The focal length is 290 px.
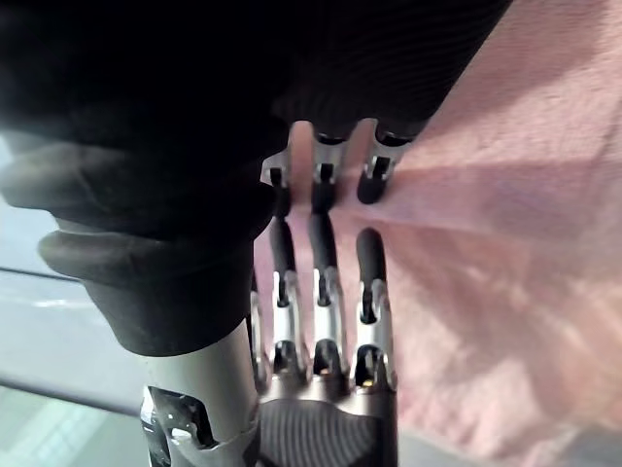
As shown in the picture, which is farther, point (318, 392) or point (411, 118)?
point (318, 392)

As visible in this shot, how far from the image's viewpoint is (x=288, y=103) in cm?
6.8

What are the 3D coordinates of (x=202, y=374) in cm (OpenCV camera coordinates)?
(-2.5, 3.1, 7.2)

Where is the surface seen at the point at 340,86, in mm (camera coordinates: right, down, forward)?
(9, -39, 72)

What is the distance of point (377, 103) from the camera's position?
7.7cm

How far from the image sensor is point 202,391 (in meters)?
0.07

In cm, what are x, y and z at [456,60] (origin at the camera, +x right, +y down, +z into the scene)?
(3.3, -4.0, 6.5)

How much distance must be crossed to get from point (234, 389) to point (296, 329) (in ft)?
0.26

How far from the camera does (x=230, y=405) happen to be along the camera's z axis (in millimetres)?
81

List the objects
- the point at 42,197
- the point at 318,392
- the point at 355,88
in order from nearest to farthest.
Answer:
the point at 42,197
the point at 355,88
the point at 318,392

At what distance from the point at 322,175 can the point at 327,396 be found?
0.10 m

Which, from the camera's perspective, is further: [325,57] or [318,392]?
[318,392]

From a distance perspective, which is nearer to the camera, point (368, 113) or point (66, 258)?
point (66, 258)

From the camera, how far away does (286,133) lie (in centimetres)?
7.1

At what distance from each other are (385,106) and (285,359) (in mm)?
118

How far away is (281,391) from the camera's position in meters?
0.14

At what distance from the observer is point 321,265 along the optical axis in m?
0.16

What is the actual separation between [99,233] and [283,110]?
4.6 centimetres

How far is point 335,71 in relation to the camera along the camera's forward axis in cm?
6.7

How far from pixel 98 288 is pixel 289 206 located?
11.6 centimetres

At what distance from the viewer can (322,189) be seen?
0.15 metres

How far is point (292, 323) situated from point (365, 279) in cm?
4.6

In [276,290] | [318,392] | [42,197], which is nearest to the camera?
[42,197]
